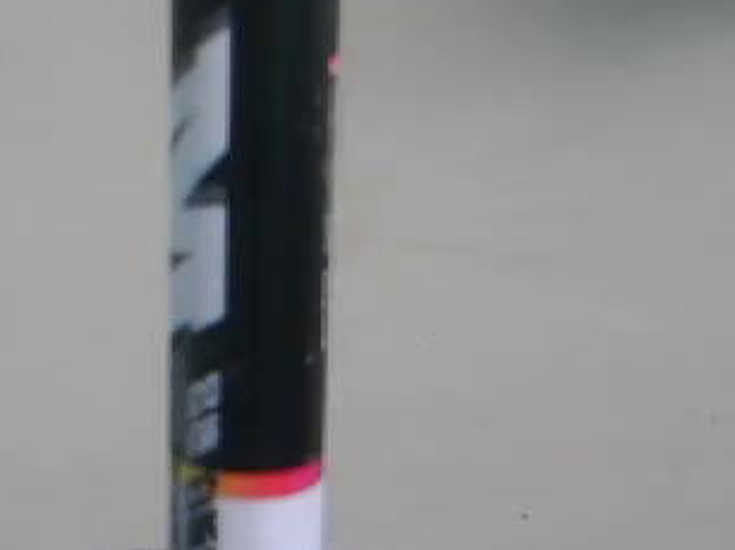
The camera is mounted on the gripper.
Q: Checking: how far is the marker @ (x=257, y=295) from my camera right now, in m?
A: 0.094 m.
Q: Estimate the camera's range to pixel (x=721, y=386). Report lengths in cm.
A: 29.4 cm.
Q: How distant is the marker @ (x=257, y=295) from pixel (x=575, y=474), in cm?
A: 22.5 cm.
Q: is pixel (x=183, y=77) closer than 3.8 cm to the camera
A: No.
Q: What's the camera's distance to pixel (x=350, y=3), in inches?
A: 12.0 in.
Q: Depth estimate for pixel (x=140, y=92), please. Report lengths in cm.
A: 32.2 cm.
